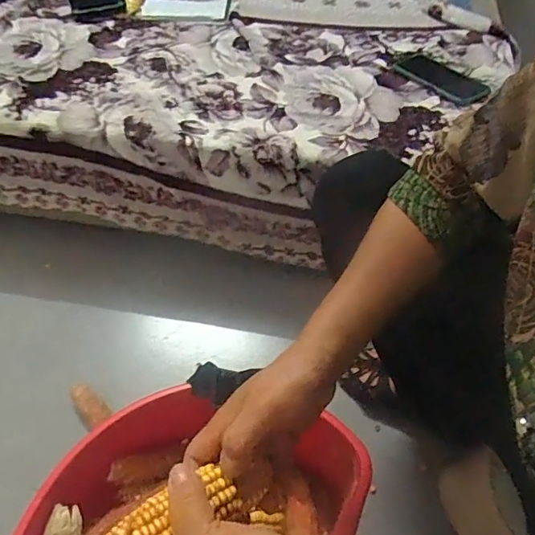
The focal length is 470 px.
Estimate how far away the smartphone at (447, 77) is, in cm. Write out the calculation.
Edges: (397, 59), (483, 100)
True size across the line of sight ≈ 16.8 cm
Size in the image = sqrt((483 - 397)^2 + (100 - 59)^2) = 95 px
Distance = focal length * true size / size in the image = 470 * 16.8 / 95 = 83.1 cm
